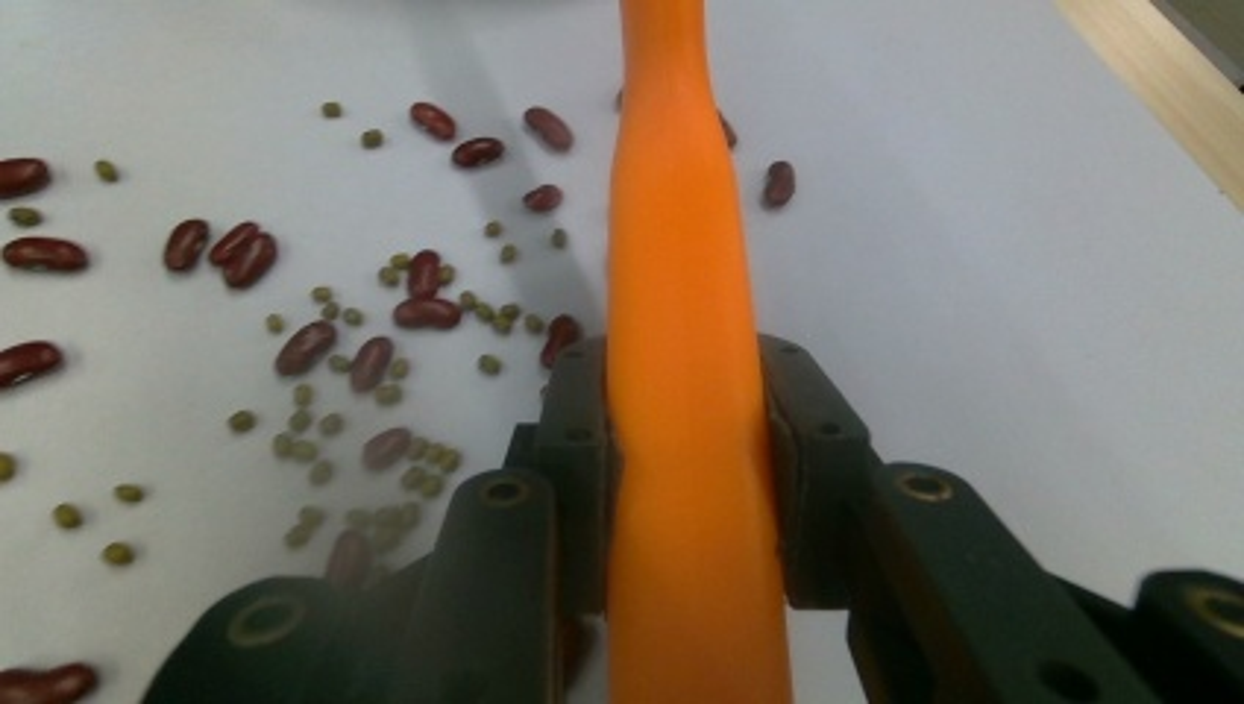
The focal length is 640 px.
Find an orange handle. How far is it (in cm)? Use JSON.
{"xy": [696, 611], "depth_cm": 7.2}
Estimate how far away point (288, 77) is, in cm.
18.6
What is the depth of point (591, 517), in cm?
7.6
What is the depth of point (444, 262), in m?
0.167
